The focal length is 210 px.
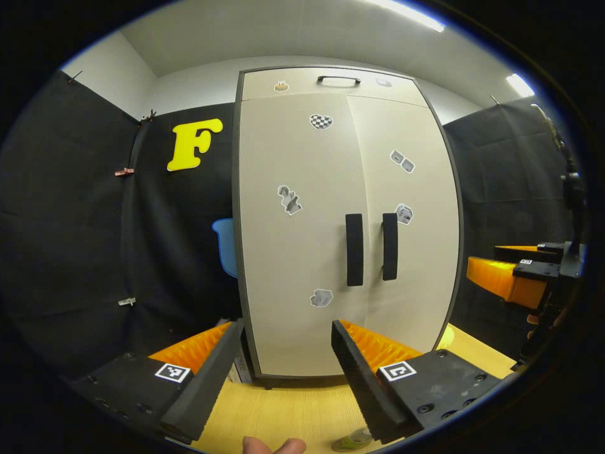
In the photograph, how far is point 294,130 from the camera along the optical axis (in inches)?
14.80

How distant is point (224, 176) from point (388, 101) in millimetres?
751

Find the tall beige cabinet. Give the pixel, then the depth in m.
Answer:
(310,189), 0.371 m

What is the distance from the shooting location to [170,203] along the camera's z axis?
790 millimetres

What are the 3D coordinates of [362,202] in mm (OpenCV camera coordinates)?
(114, -52, 370)

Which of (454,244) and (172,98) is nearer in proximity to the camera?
(454,244)

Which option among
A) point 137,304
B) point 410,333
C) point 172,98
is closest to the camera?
point 410,333

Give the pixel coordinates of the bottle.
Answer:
[354, 439]

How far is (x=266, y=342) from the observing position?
37.4 cm

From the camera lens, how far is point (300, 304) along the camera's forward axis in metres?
0.371

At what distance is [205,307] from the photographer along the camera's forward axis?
0.821m

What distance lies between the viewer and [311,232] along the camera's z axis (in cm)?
37.0

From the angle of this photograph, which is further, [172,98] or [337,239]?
[172,98]

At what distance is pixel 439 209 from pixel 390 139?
20.6 centimetres

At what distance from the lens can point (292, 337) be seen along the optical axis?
0.372 meters

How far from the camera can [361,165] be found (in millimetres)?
373

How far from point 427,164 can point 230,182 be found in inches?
30.66

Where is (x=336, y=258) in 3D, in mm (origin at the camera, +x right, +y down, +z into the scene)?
(65, 66, 368)

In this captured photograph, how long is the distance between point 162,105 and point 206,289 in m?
1.250
